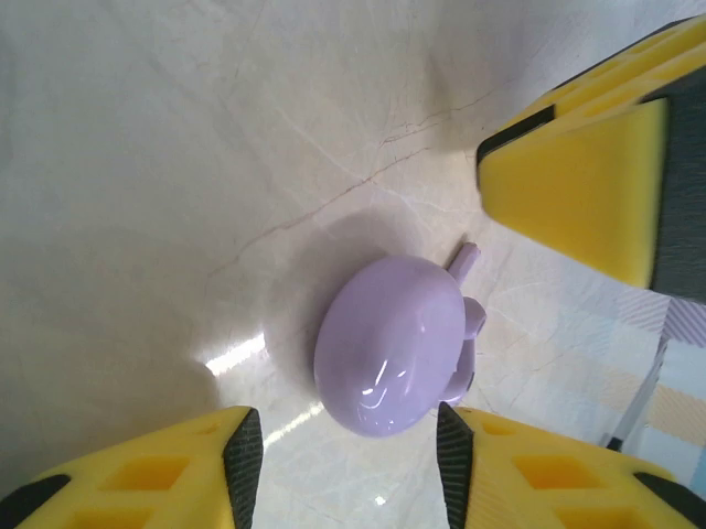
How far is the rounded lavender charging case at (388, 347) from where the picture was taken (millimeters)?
The depth is 98 millimeters.
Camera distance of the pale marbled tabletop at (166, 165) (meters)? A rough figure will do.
The pale marbled tabletop at (166, 165) sits about 0.07 meters away.
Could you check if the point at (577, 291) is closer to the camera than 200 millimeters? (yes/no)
no
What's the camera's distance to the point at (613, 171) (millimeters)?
Its depth is about 78 millimeters.
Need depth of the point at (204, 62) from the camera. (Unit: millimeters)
About 75 millimeters from the camera.
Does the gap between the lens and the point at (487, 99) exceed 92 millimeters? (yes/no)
yes
